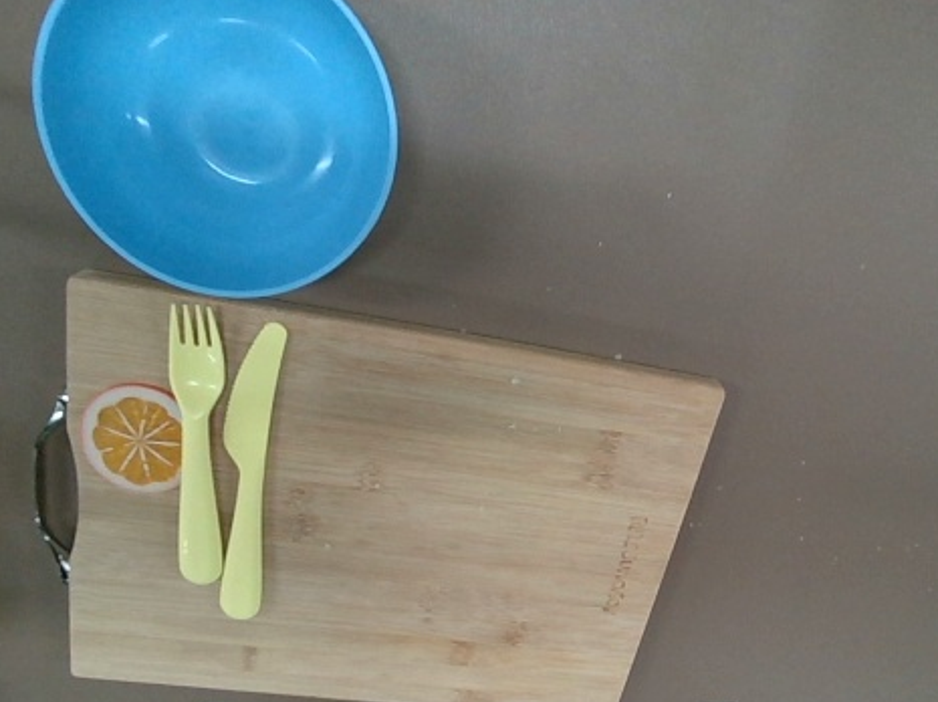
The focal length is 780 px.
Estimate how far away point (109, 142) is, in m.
0.313
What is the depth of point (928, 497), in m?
0.485
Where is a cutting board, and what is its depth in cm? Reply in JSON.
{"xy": [477, 497], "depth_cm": 42.9}
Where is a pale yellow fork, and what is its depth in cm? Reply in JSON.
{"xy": [194, 341], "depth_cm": 37.2}
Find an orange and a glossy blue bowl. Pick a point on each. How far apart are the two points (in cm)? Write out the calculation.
Orange: at (132, 418), depth: about 38.3 cm
Glossy blue bowl: at (216, 115), depth: about 33.3 cm
Gap in the image plane: about 14.3 cm
Depth gap = 38.3 - 33.3 = 5.0 cm
Straight-line distance = sqrt(gap in the image plane^2 + depth gap^2) = sqrt(14.3^2 + 5.0^2) = 15.1 cm
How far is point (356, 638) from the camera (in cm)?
45.9
